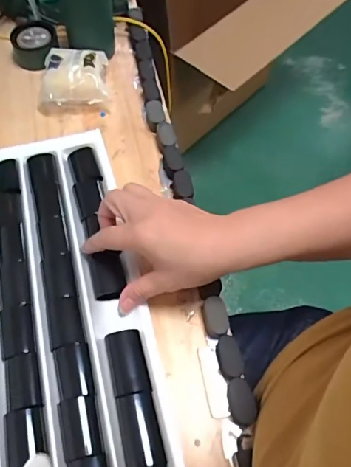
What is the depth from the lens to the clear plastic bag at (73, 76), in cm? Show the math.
Edges: (39, 94), (108, 94)
Physical size across the line of sight ≈ 8.7 cm
Apparent size = 108 - 39 = 69 px
Focal length ≈ 440 px
Distance from the camera = focal length · physical size / apparent size = 440 · 8.7 / 69 = 55.5 cm
